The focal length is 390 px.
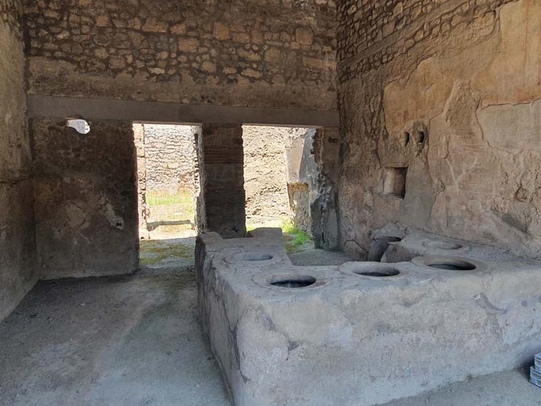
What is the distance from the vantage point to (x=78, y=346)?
124 inches

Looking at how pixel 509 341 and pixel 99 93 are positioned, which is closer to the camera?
pixel 509 341

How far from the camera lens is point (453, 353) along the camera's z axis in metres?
2.33

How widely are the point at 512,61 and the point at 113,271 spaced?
194 inches

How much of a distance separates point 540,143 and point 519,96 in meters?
0.42

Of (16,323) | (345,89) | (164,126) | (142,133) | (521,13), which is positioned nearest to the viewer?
(521,13)

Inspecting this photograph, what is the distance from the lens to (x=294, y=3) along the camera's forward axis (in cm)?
563

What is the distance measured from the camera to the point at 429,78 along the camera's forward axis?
3.89 meters

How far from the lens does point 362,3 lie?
511 centimetres

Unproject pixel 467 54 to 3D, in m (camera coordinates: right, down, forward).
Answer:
(1.76, -1.33, 3.36)

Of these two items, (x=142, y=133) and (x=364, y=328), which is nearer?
(x=364, y=328)

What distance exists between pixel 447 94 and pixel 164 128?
39.5 feet

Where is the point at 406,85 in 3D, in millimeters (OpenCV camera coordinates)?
(1533, -1324, 4258)

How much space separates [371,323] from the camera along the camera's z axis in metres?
2.17

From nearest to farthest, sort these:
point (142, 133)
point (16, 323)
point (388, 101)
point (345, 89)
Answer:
point (16, 323) → point (388, 101) → point (345, 89) → point (142, 133)

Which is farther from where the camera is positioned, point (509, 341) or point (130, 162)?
point (130, 162)

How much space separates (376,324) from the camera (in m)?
2.18

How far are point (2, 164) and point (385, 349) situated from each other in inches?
149

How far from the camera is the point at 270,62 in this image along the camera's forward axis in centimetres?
559

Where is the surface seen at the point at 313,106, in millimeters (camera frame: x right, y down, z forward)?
(661, -1461, 5817)

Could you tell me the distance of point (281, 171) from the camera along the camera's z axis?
12.1m

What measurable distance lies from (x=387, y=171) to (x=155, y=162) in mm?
11128

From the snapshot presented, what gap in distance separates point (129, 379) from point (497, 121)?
11.0 feet
